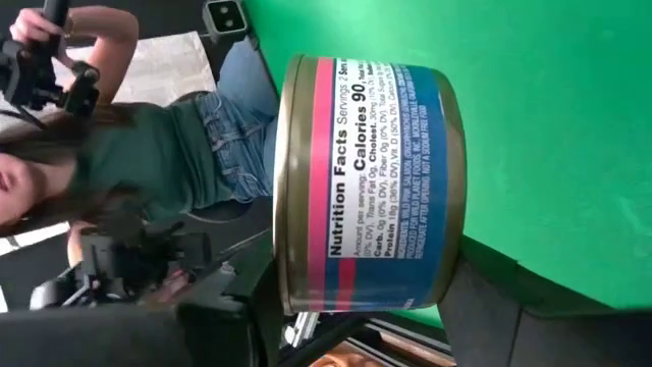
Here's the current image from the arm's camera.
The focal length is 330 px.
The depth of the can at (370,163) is 8 cm.
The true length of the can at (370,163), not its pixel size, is 7 cm.
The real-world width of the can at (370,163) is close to 5 cm.
